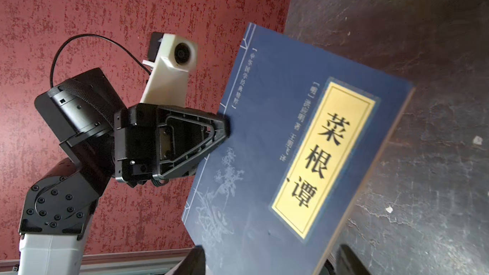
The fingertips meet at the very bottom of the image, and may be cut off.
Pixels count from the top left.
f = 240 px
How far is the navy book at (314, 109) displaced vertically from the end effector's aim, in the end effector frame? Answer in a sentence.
Shift 2.4 cm up to line up.
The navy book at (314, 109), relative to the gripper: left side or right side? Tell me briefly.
Right.
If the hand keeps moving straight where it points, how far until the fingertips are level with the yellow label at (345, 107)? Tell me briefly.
Approximately 7.1 cm.
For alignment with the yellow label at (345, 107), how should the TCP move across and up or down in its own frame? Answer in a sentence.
Go 4.9 cm right and 3.0 cm up.
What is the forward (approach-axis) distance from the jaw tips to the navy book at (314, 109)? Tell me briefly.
8.2 cm in the pointing direction.
